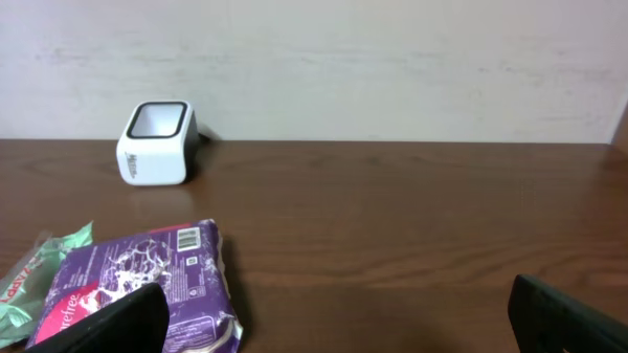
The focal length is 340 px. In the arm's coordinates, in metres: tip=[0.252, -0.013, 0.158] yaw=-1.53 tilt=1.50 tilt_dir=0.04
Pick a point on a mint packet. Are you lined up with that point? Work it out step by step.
Mint packet: at (26, 281)
Where the gripper would land if it went straight down: below the picture
Gap right in the picture ~ -0.233 m
Gap up in the picture ~ 0.123 m
Picture right, in the arm's axes = (cos(yaw), sin(yaw)) = (cos(-1.53), sin(-1.53)) = (0.041, -0.999)
Picture up, in the arm's axes = (-sin(yaw), cos(yaw)) = (0.999, 0.041)
Move = gap right * picture right + gap up * picture up = -0.233 * (0.041, -0.999) + 0.123 * (0.999, 0.041) = (0.113, 0.238) m
New position = tip + move = (0.252, -0.013) + (0.113, 0.238) = (0.365, 0.225) m
Distance to move = sqrt(0.113**2 + 0.238**2) = 0.263 m
Lined up (within 0.02 m)? 0.263 >= 0.02, so no
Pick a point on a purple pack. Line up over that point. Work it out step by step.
Purple pack: at (171, 256)
Where the gripper would land if it went straight down: below the picture
Gap right in the picture ~ -0.127 m
Gap up in the picture ~ 0.140 m
Picture right, in the arm's axes = (cos(yaw), sin(yaw)) = (cos(-1.53), sin(-1.53)) = (0.041, -0.999)
Picture up, in the arm's axes = (-sin(yaw), cos(yaw)) = (0.999, 0.041)
Move = gap right * picture right + gap up * picture up = -0.127 * (0.041, -0.999) + 0.140 * (0.999, 0.041) = (0.135, 0.133) m
New position = tip + move = (0.252, -0.013) + (0.135, 0.133) = (0.387, 0.120) m
Distance to move = sqrt(0.135**2 + 0.133**2) = 0.190 m
Lined up before moving (within 0.02 m)? 0.190 >= 0.02, so no
